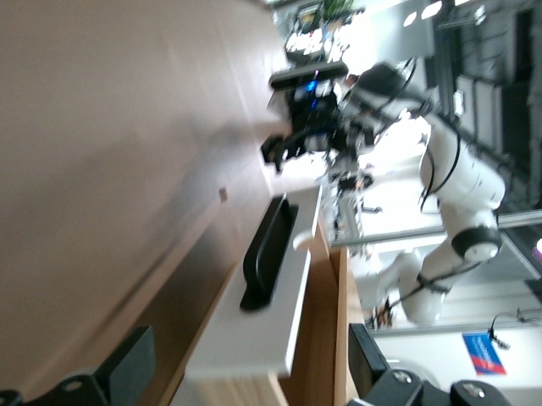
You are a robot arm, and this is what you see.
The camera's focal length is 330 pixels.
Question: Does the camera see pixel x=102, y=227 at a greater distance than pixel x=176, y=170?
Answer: No

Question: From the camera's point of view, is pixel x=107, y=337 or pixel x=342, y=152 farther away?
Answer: Pixel x=342, y=152

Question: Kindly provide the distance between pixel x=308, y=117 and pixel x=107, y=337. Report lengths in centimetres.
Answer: 41.9 centimetres

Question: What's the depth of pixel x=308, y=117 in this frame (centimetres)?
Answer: 54.3 centimetres

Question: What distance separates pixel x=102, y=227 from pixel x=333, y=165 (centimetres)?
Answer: 39.1 centimetres

